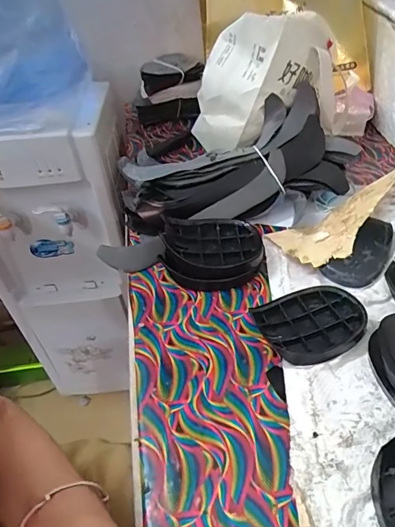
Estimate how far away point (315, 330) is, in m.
0.448
